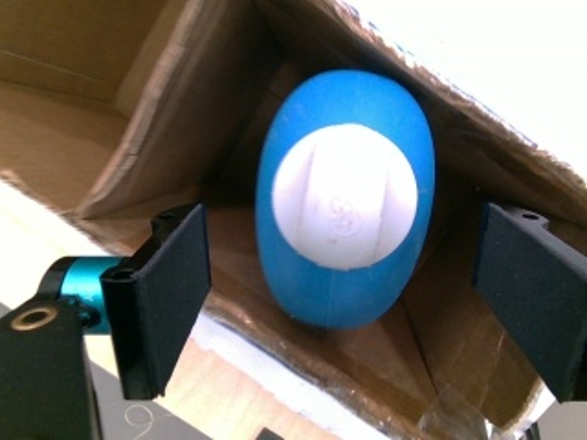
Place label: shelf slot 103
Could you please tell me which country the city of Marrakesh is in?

Marrakesh is in Morocco.

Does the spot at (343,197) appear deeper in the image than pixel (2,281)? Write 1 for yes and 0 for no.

0

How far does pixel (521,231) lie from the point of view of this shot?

approximately 0.084 metres

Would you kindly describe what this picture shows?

A blue object with a round white top sits inside a brown cardboard compartment, with a gripper's dark fingers on either side of it.

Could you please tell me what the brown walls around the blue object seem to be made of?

They seem to be made of cardboard.

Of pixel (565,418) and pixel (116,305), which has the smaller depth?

pixel (116,305)

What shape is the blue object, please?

It looks like a rounded oval from this view.

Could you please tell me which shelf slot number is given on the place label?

The label gives shelf slot 103.

